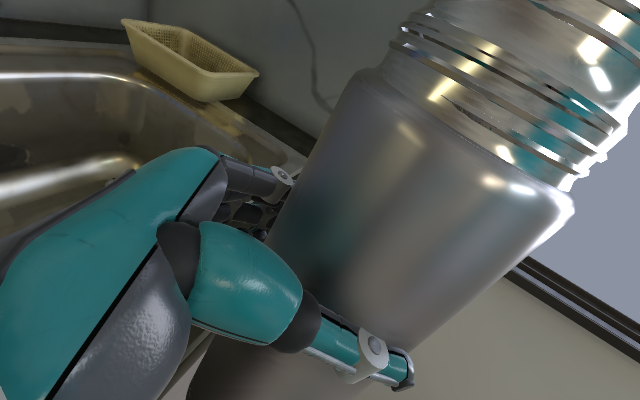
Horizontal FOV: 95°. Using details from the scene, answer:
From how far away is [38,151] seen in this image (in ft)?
1.558

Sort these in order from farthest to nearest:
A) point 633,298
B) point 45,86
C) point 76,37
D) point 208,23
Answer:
1. point 208,23
2. point 76,37
3. point 633,298
4. point 45,86

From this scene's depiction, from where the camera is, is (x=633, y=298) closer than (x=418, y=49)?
No

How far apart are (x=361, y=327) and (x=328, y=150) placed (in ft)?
0.155

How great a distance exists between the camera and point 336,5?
50.6 centimetres

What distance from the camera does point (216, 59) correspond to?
625 mm

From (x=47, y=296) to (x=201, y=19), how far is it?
74.0 cm

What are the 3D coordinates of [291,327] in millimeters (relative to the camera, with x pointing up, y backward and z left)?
(-28, -64, 6)

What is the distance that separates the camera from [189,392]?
0.154 metres

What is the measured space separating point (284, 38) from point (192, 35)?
0.724ft

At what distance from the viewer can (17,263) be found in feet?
0.130

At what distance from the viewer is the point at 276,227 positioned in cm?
9.6

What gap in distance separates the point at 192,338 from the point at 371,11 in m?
0.527

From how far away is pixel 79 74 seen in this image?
0.470 m

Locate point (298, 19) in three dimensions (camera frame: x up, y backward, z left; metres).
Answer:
(0.333, -0.541, 0.040)

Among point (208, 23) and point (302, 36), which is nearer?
point (302, 36)

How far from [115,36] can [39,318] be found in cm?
78.1

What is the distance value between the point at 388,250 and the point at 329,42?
555 mm

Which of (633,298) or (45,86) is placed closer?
(45,86)

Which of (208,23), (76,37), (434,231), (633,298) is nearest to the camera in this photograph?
(434,231)

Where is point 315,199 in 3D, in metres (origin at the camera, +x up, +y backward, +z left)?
(0.000, -0.077, 0.001)

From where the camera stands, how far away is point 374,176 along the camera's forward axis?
6.3 cm

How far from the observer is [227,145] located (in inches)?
19.87
